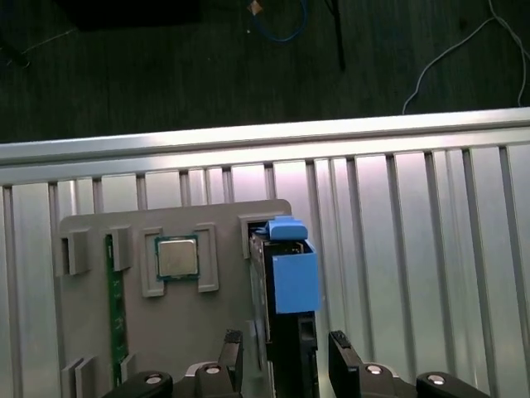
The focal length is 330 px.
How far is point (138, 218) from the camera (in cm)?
29.0
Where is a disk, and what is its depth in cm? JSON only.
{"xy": [286, 283], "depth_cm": 14.7}
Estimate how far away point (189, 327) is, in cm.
28.9
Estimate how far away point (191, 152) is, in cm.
30.9
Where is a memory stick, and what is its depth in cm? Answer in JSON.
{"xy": [117, 315], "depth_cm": 27.0}
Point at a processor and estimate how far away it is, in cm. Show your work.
Location: (175, 258)
Opposite edges: (175, 237), (178, 278)
Apparent span = sqrt((178 - 175)^2 + (278 - 237)^2) = 41 px
Actual span: about 3.5 cm
Depth = focal length * actual span / apparent span = 330 * 3.5 / 41 = 28.2 cm
